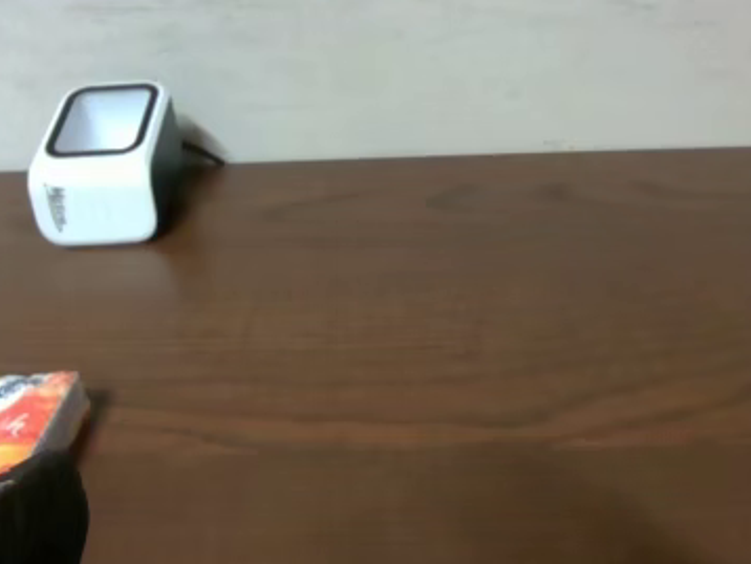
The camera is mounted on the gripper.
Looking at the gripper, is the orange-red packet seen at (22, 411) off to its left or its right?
Left

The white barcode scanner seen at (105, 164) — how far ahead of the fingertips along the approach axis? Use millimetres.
Roughly 384 millimetres

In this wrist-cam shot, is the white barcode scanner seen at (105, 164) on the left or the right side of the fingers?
Left

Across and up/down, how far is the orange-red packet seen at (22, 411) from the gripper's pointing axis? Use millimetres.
181 millimetres to the left and 119 millimetres down

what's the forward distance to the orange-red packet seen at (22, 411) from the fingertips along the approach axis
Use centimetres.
Roughly 17.6 centimetres

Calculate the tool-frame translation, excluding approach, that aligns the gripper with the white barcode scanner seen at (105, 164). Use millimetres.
222 millimetres to the left and 65 millimetres down

